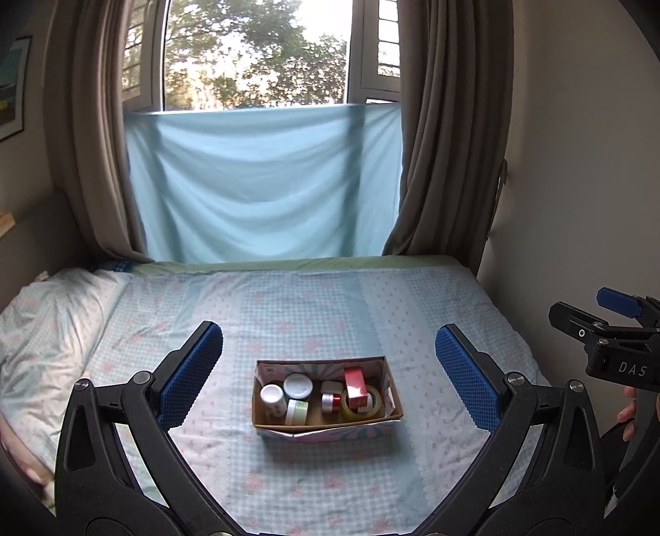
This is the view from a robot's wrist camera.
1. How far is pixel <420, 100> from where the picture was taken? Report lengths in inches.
Depth: 30.3 in.
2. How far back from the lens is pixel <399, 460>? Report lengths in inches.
16.1 in from the camera.
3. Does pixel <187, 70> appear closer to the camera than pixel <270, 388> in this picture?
no
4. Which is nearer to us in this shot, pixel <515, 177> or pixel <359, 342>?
Pixel <359, 342>, I think.
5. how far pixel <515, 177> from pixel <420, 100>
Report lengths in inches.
approx 20.2 in
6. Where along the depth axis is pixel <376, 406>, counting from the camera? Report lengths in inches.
19.8 in or so.
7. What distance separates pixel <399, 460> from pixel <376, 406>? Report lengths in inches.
It comes to 5.9 in.
